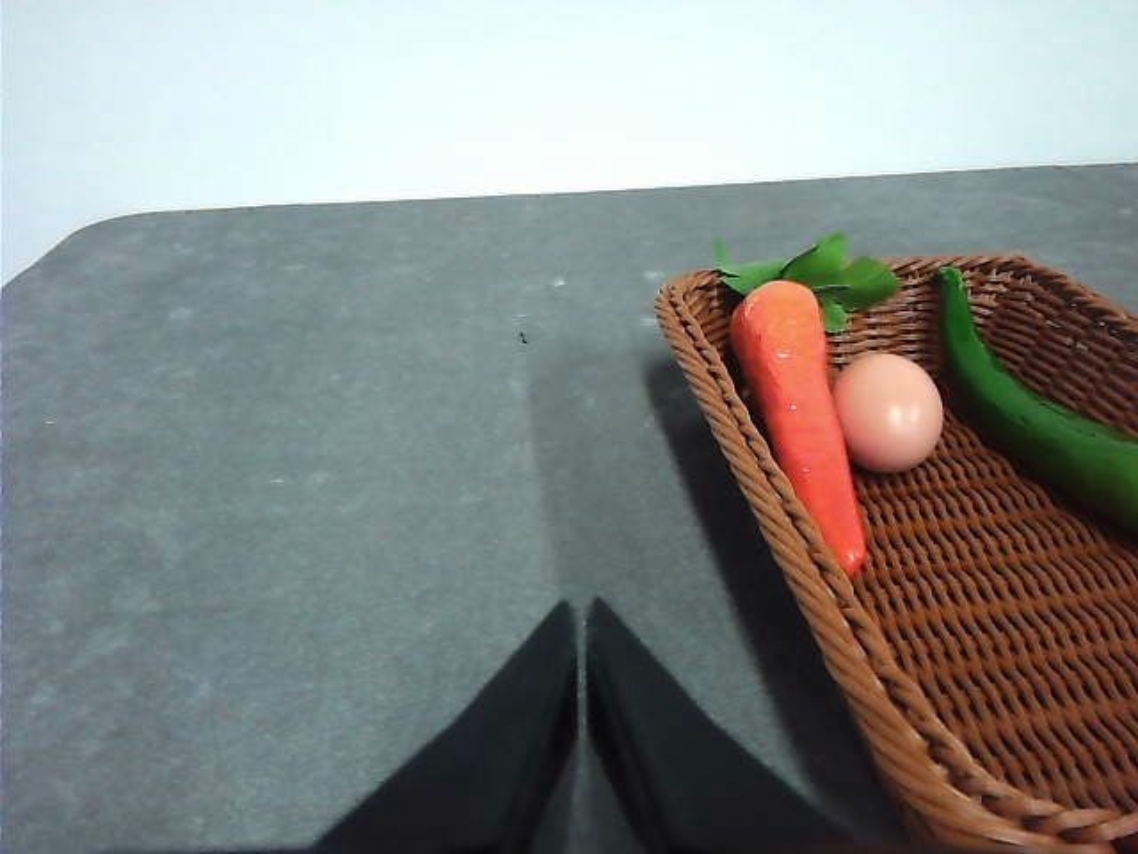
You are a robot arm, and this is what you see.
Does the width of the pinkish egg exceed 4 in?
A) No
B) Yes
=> A
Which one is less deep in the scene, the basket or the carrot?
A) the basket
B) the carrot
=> A
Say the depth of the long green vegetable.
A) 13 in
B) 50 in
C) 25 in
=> A
